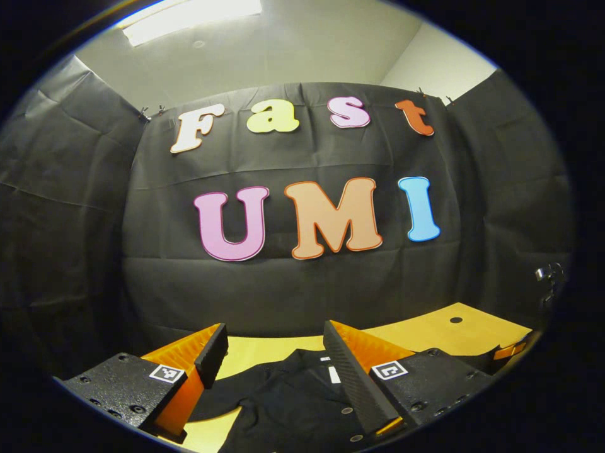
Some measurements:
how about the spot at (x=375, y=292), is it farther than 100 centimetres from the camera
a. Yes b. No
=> b
